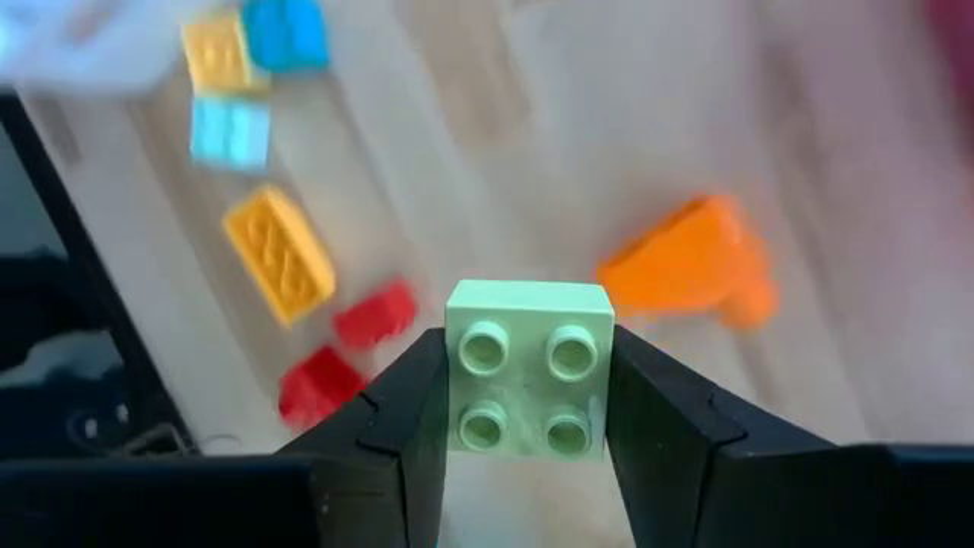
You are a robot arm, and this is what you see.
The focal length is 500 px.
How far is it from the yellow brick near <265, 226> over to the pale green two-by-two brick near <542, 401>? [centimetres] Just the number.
20.9

